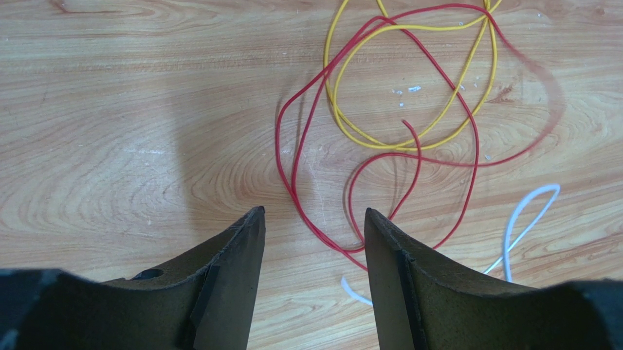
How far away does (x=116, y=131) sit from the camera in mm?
151

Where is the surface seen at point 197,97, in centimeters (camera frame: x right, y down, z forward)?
(-6.0, -4.1, 16.0)

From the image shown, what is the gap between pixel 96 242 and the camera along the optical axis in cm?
15.5

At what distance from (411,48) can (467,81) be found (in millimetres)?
49

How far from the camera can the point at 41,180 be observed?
0.472 ft

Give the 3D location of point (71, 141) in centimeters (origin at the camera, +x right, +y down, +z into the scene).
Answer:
(-11.4, -1.7, 14.5)

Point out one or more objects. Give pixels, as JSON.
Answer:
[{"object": "red cable", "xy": [280, 135]}]

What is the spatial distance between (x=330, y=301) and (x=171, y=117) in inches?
5.66

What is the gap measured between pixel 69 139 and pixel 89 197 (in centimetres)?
2.8

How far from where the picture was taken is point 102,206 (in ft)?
0.503

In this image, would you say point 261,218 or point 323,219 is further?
point 323,219

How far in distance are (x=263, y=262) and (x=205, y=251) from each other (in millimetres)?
96

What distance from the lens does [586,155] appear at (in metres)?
0.261

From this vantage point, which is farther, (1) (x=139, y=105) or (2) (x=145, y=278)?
(1) (x=139, y=105)

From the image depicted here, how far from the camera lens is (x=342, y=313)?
0.680 ft

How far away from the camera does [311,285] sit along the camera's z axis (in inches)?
7.74

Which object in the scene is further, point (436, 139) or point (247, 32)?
point (436, 139)

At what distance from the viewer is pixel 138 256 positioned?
0.162 meters
